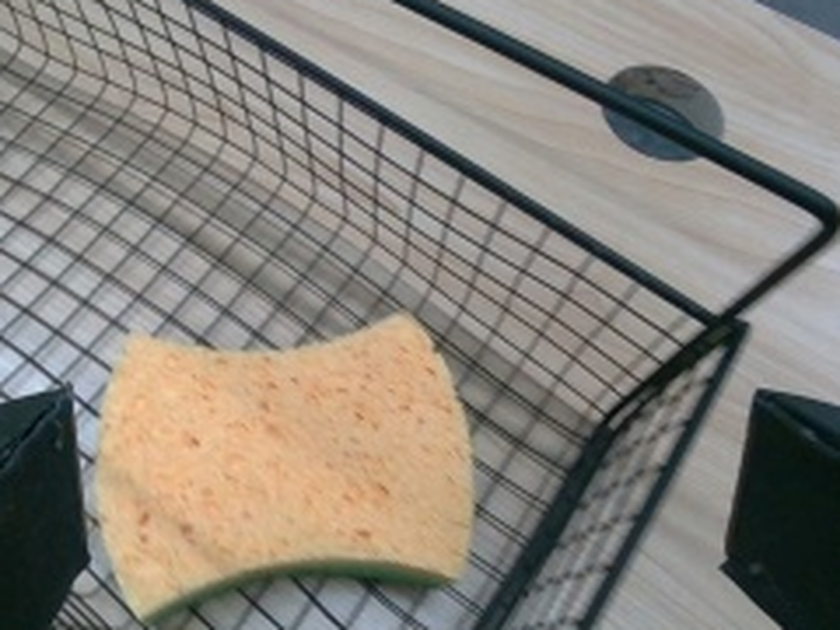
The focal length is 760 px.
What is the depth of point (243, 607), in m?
0.21
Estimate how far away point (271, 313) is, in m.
0.25
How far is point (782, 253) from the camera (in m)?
0.28
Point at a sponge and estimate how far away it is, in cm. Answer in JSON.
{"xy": [285, 456], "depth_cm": 20.2}
